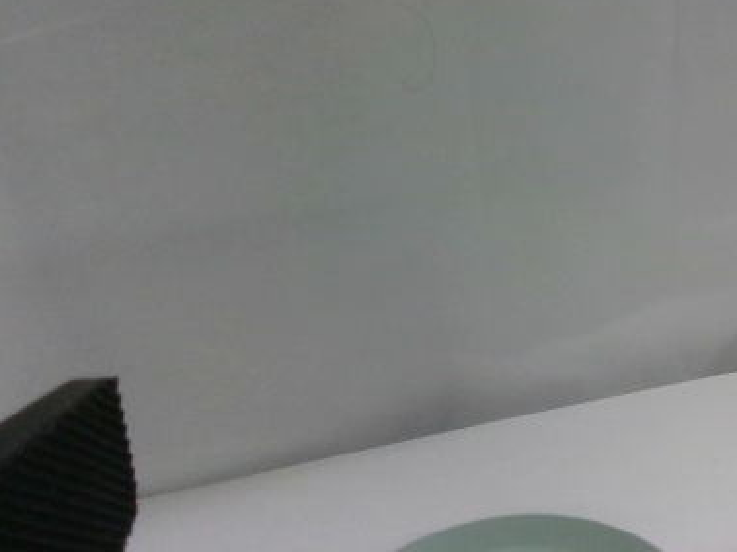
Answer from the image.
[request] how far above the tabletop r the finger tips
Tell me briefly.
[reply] The tips are 8.5in up.
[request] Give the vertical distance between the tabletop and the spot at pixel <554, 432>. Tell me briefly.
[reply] It's 0.0in up.
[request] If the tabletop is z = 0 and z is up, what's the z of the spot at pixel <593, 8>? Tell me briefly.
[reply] Its height is 10.7in.
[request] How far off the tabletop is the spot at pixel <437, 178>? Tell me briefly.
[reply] It's 6.9in up.
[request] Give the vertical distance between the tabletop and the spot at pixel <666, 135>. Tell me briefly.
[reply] Its height is 7.0in.
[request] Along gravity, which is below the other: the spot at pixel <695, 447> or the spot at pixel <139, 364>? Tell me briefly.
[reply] The spot at pixel <695, 447> is lower.
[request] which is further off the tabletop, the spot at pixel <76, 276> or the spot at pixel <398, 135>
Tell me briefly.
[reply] It's the spot at pixel <398, 135>.
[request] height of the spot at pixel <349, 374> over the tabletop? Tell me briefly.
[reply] It's 2.0in up.
